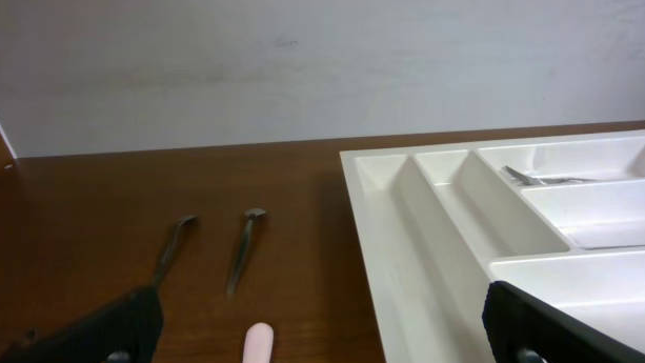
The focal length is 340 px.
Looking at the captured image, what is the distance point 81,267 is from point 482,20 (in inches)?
25.49

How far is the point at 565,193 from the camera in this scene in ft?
1.226

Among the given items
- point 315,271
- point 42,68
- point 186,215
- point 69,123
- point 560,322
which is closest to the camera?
point 560,322

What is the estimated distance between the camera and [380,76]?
1.891ft

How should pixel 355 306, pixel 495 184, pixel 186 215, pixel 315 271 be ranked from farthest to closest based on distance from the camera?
pixel 186 215
pixel 495 184
pixel 315 271
pixel 355 306

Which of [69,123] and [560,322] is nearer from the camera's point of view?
[560,322]

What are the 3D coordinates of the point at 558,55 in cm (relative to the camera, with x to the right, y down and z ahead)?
(39.8, -21.3, 56.6)

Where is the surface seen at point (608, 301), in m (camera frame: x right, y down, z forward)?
(0.252, 0.105, 0.295)

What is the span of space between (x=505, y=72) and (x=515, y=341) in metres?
0.609

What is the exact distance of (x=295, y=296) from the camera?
32.3 centimetres

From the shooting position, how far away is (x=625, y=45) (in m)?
0.562

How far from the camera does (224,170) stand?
0.548 m

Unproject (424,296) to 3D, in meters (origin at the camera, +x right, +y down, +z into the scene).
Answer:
(0.097, 0.108, 0.321)

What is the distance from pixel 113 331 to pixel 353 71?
55.0 cm

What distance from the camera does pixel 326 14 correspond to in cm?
52.7

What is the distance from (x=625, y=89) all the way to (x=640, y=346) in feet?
1.760

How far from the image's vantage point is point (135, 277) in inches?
13.96

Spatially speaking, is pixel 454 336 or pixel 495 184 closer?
pixel 454 336

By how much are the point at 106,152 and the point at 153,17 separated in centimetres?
26.3

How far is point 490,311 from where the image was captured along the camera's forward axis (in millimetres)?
92

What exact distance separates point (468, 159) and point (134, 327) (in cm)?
44.0

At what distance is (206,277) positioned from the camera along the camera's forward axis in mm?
349

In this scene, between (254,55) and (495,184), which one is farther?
(254,55)
